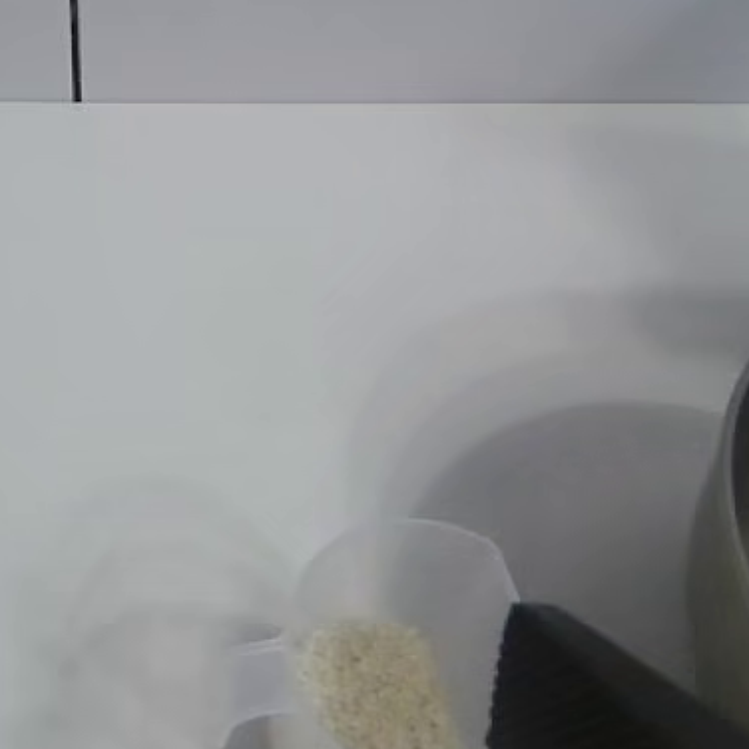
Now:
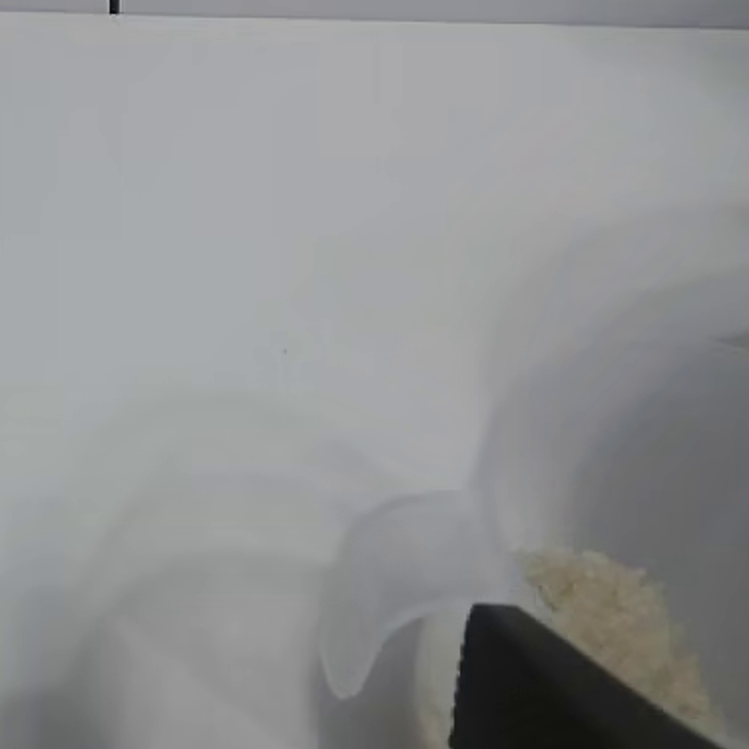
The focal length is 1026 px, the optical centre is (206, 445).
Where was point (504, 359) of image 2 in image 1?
[357, 437]
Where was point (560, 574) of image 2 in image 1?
[366, 630]
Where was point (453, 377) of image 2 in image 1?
[318, 454]
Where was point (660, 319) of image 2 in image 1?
[476, 398]
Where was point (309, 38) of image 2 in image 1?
[225, 119]
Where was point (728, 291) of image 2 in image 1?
[530, 370]
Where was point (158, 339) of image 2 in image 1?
[101, 427]
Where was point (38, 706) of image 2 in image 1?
[23, 721]
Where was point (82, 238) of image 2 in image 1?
[41, 334]
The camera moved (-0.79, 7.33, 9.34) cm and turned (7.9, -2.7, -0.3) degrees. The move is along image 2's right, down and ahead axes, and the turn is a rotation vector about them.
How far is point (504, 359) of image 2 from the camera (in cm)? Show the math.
In image 1: (357, 437)
Lens distortion: small
Corrected for the turn = (357, 437) rotated by (-7.9, 2.7, 0.3) degrees = (408, 581)
Shift in y = 581 - 359 = 222 px
Pixels from centre = 581 - 445 = 136 px
Depth = (focal length · move down - pixels from centre · move ahead) / shift = (1026 · 7.33 - 136 · 9.34) / 222 = (7520.58 - 1270.24) / 222 = 6250.34 / 222 = 28.2 cm
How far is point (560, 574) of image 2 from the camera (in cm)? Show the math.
In image 1: (366, 630)
Lens distortion: small
Corrected for the turn = (366, 630) rotated by (-7.9, 2.7, 0.3) degrees = (421, 784)
Shift in y = 784 - 574 = 210 px
Pixels from centre = 784 - 445 = 339 px
Depth = (focal length · move down - pixels from centre · move ahead) / shift = (1026 · 7.33 - 339 · 9.34) / 210 = (7520.58 - 3166.26) / 210 = 4354.32 / 210 = 20.7 cm
